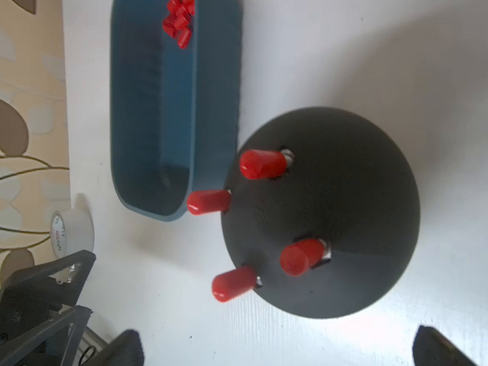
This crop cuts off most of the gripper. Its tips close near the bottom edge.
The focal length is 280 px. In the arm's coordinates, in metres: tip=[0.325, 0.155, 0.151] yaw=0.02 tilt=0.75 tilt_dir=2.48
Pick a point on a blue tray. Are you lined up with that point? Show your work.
Blue tray: at (174, 89)
Where the gripper would land if lowered straight down: (333, 301)
Error right in the image ≈ -0.275 m
Error up in the image ≈ 0.171 m
Image right, in the arm's axes = (cos(yaw), sin(yaw)) = (cos(0.02), sin(0.02)) = (1.000, 0.020)
Image up, in the arm's axes = (-sin(yaw), cos(yaw)) = (-0.020, 1.000)
Move = error right × image right + error up × image up = -0.275 × (1.000, 0.020) + 0.171 × (-0.020, 1.000) = (-0.278, 0.166) m
New position = tip + move = (0.325, 0.155) + (-0.278, 0.166) = (0.047, 0.321) m
Distance to move = √((-0.278)² + 0.166²) = 0.324 m
Lined up (within 0.02 m)? 0.324 ≥ 0.02, so no
